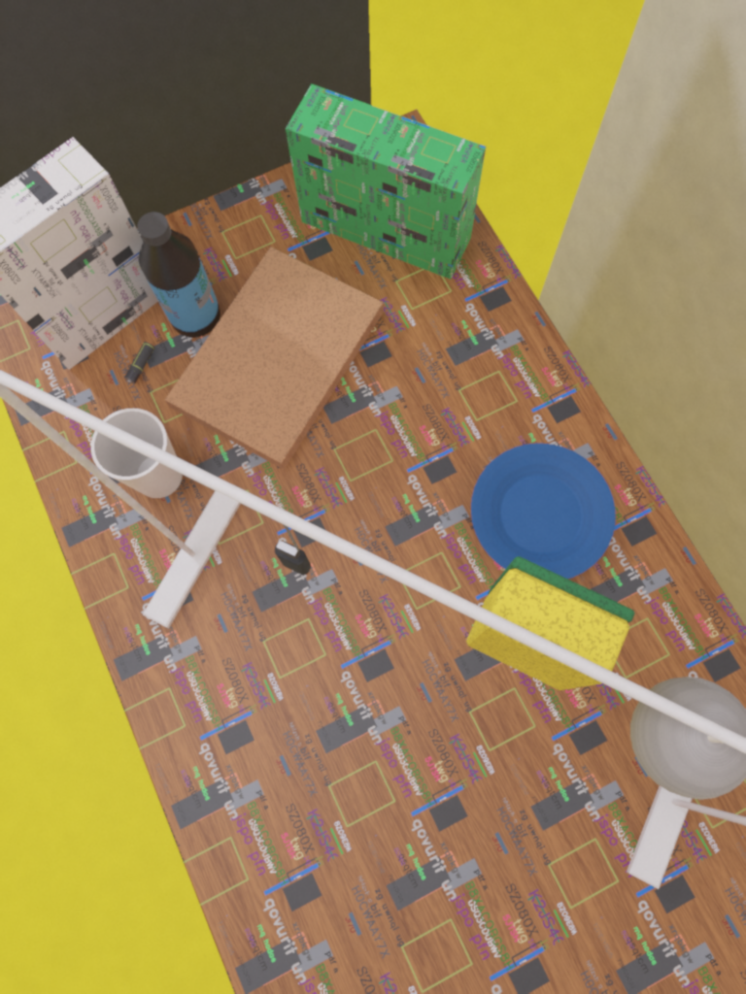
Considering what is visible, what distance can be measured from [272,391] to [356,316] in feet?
0.435

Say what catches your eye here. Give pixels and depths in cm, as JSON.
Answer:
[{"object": "box", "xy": [70, 253], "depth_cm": 77.7}, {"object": "bottle", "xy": [177, 277], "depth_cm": 80.4}]

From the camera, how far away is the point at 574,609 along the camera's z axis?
356 mm

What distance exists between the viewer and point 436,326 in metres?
0.920

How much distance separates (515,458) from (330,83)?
654mm

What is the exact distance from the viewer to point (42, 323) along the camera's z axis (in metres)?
0.823

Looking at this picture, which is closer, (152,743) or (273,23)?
(152,743)

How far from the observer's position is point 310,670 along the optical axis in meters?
0.811

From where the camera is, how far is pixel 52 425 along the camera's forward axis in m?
0.894

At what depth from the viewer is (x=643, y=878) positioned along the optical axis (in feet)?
2.423

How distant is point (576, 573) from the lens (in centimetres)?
81.8

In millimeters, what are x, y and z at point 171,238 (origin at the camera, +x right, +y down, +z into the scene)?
(-204, -262, 781)

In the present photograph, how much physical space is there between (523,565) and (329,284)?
0.630m

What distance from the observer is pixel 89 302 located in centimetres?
85.1

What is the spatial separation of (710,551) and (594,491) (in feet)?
2.798

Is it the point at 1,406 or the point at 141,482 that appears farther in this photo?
the point at 1,406

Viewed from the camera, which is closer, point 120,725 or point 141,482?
point 141,482

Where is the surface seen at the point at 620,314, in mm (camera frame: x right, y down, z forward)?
(472, -350, 1476)
